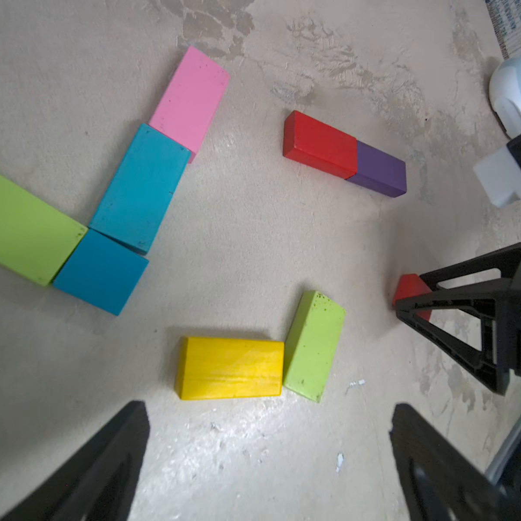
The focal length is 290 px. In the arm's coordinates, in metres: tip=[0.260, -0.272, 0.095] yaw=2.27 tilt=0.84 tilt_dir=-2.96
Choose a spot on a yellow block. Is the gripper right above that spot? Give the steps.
Yellow block: at (227, 367)
Where the gripper would land: (212, 385)
Error right in the picture: about 0.006 m
Error up in the picture: about 0.008 m
Picture right, in the arm's axes = (cos(yaw), sin(yaw)) = (cos(2.27), sin(2.27)) = (-0.644, 0.765)
Picture up, in the arm's axes = (-sin(yaw), cos(yaw)) = (-0.765, -0.644)
Move = error right * picture right + error up * picture up = 0.006 * (-0.644, 0.765) + 0.008 * (-0.765, -0.644) = (-0.010, -0.001) m
New position = tip + move = (0.260, -0.272) + (-0.010, -0.001) = (0.250, -0.273) m
Distance to move = sqrt((-0.010)^2 + (-0.001)^2) = 0.010 m
Lined up (within 0.02 m)? 0.010 < 0.02, so yes
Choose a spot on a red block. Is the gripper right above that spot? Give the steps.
Red block: at (317, 145)
Where the gripper would land: (212, 385)
Error right in the picture: about 0.067 m
Error up in the picture: about 0.147 m
Picture right, in the arm's axes = (cos(yaw), sin(yaw)) = (cos(2.27), sin(2.27)) = (-0.644, 0.765)
Picture up, in the arm's axes = (-sin(yaw), cos(yaw)) = (-0.765, -0.644)
Move = error right * picture right + error up * picture up = 0.067 * (-0.644, 0.765) + 0.147 * (-0.765, -0.644) = (-0.156, -0.043) m
New position = tip + move = (0.260, -0.272) + (-0.156, -0.043) = (0.104, -0.315) m
Distance to move = sqrt((-0.156)^2 + (-0.043)^2) = 0.162 m
Lined up (within 0.02 m)? 0.162 >= 0.02, so no
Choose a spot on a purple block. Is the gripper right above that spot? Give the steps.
Purple block: at (380, 174)
Where the gripper would land: (212, 385)
Error right in the picture: about 0.134 m
Error up in the picture: about 0.142 m
Picture right, in the arm's axes = (cos(yaw), sin(yaw)) = (cos(2.27), sin(2.27)) = (-0.644, 0.765)
Picture up, in the arm's axes = (-sin(yaw), cos(yaw)) = (-0.765, -0.644)
Move = error right * picture right + error up * picture up = 0.134 * (-0.644, 0.765) + 0.142 * (-0.765, -0.644) = (-0.195, 0.011) m
New position = tip + move = (0.260, -0.272) + (-0.195, 0.011) = (0.065, -0.261) m
Distance to move = sqrt((-0.195)^2 + 0.011^2) = 0.195 m
Lined up (within 0.02 m)? 0.195 >= 0.02, so no
